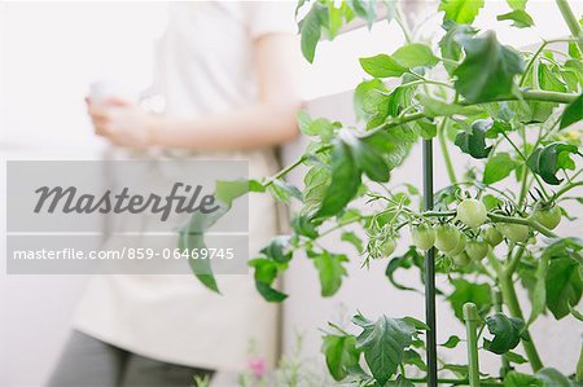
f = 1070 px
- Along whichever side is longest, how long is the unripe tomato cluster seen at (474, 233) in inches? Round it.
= 8
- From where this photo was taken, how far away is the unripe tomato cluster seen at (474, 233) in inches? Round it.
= 50
